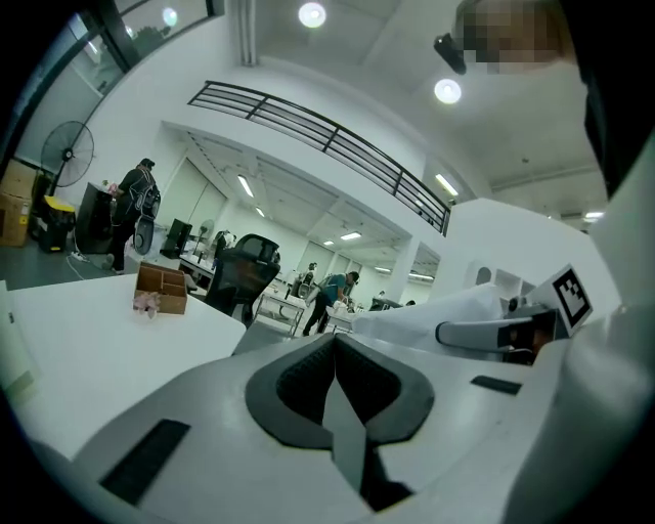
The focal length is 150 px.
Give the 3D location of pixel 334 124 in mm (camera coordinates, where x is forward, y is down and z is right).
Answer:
(2391, -2571, 48)

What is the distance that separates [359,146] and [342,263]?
12.125ft

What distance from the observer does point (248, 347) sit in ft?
4.696

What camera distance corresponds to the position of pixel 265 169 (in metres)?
2.894

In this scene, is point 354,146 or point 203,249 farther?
point 203,249

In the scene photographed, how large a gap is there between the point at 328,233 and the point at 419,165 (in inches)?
131.00

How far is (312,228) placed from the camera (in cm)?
538.9

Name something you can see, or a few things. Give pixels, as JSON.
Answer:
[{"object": "paper", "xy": [425, 312]}]

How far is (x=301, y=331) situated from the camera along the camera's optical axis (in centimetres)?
281.9

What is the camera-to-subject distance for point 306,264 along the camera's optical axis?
538.5cm

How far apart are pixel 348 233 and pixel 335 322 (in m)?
2.647

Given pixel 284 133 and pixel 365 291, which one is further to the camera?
pixel 365 291

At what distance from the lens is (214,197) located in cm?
467.7

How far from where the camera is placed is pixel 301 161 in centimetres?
217.9

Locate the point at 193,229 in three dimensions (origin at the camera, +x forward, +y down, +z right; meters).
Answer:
(4.294, -1.026, -4.799)

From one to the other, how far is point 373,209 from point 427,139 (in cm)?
283.6

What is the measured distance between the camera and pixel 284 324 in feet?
8.109

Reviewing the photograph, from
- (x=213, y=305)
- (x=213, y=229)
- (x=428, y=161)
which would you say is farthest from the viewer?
(x=213, y=229)
